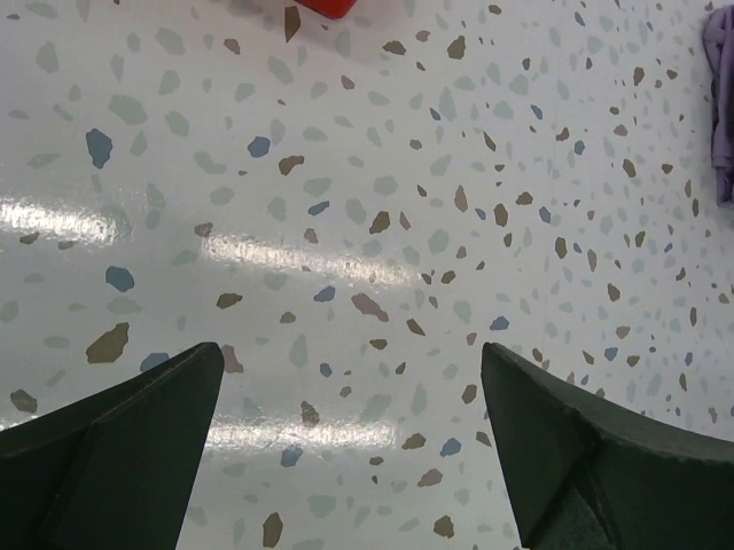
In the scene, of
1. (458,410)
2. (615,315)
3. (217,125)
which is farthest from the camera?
(615,315)

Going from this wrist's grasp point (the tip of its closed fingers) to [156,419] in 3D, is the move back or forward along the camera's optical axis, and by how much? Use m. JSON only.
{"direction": "back", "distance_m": 0.046}

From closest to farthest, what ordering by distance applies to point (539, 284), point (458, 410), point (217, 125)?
point (217, 125), point (458, 410), point (539, 284)

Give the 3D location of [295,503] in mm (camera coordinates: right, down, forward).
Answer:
(-50, 141, 279)

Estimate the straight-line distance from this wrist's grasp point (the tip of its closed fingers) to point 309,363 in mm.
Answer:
147

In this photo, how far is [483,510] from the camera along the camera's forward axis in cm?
33.9

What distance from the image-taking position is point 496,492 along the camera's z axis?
0.345m

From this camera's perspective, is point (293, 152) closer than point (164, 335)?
No

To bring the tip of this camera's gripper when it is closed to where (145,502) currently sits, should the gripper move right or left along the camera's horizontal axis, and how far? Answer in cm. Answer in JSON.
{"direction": "left", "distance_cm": 4.2}

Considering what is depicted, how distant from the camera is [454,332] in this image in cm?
33.8

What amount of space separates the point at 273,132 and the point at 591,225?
29.5 cm

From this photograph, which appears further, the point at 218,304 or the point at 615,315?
the point at 615,315

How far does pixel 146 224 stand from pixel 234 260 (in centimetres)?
5.3

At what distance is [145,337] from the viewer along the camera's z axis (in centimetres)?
24.9

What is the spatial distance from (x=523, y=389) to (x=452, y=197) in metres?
0.254

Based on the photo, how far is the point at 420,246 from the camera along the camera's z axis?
1.081 feet

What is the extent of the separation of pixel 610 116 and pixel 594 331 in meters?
0.211

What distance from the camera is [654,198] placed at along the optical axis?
45.3 cm

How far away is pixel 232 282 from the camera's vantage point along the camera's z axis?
27.1cm

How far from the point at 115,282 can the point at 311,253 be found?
114 millimetres

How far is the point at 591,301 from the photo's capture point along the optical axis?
404 mm

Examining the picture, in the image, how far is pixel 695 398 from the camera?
0.463 m

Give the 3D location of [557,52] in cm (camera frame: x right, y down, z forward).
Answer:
(16.8, -20.8, 40.6)

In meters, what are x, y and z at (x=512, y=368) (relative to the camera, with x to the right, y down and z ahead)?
(0.036, 0.024, 0.117)

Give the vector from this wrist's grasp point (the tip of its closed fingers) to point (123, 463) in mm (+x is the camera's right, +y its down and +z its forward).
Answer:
(-42, 13, -60)

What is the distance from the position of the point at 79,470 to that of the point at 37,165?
222 mm
